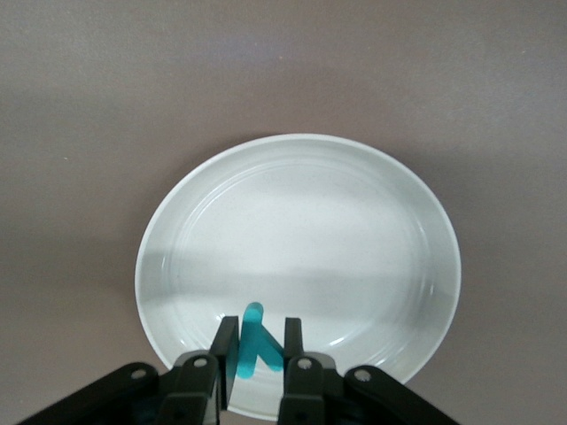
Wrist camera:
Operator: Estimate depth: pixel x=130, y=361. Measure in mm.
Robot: 248 mm from the camera.
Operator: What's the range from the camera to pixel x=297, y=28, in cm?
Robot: About 18.7 cm.
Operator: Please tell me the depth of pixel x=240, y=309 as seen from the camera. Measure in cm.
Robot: 23.2 cm or so.
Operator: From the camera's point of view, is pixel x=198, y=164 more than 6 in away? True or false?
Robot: true
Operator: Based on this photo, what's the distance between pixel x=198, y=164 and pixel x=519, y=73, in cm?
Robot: That's roughly 19.5 cm.
